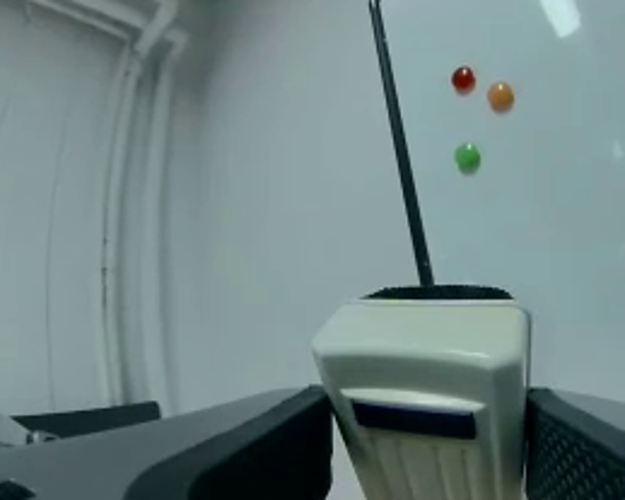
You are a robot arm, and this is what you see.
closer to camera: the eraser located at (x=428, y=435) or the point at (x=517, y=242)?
the eraser located at (x=428, y=435)
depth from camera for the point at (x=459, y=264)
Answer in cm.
about 39.2 centimetres
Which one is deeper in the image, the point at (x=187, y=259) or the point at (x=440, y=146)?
the point at (x=187, y=259)
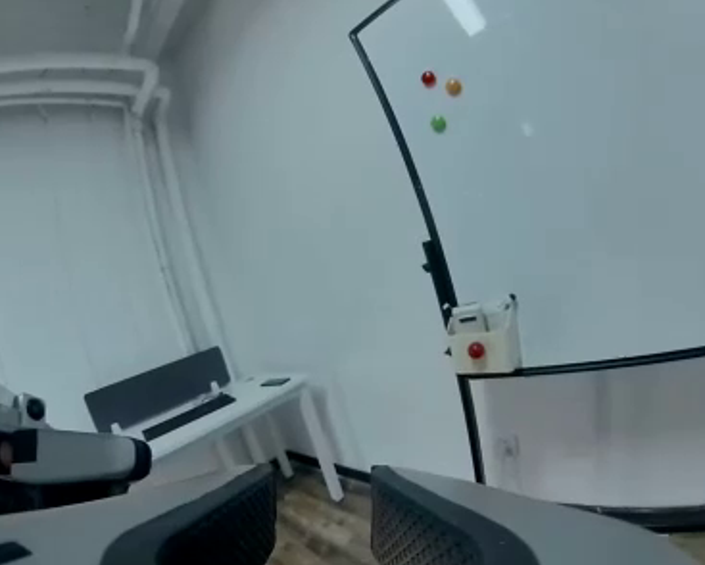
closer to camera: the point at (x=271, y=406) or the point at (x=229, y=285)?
the point at (x=271, y=406)
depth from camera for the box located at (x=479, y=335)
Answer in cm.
about 50.3 centimetres
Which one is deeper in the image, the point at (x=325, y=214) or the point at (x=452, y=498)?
the point at (x=325, y=214)
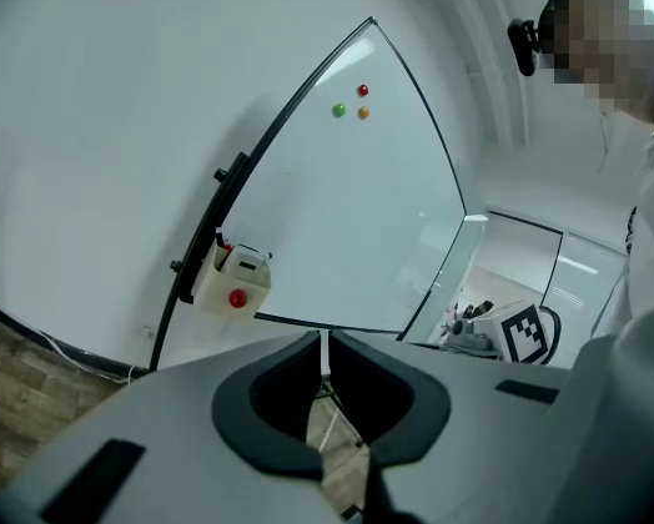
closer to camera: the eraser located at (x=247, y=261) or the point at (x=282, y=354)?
the point at (x=282, y=354)
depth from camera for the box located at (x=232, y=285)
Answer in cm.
about 29.1 centimetres
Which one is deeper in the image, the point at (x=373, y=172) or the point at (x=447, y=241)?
the point at (x=447, y=241)
